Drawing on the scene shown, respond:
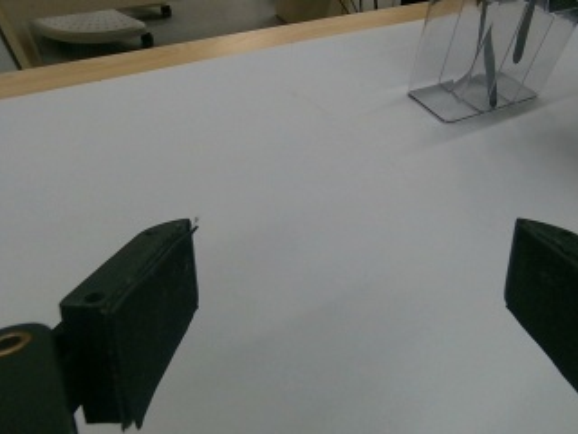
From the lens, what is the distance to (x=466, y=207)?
26.4 centimetres

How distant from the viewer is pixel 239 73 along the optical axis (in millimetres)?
385

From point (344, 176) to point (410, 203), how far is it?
2.03 inches

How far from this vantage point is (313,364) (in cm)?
18.9

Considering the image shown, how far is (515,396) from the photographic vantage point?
0.583 feet

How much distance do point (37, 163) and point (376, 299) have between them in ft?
0.828

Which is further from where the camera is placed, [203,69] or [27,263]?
[203,69]

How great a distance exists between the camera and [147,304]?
0.074 m

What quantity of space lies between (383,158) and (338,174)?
0.138ft

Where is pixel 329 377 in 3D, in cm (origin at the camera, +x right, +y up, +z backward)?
(2.0, -7.6, -18.5)

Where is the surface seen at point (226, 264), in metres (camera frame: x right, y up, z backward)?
(-0.035, -0.028, -0.229)

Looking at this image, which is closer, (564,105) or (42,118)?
(42,118)

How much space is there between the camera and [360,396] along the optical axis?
0.178 metres

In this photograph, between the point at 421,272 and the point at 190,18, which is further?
the point at 190,18

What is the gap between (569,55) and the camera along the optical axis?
0.438m

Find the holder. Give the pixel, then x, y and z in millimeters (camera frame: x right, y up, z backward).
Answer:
[443, 55], at (126, 132, -311)

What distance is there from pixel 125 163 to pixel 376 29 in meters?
0.345

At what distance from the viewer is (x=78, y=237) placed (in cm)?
24.1
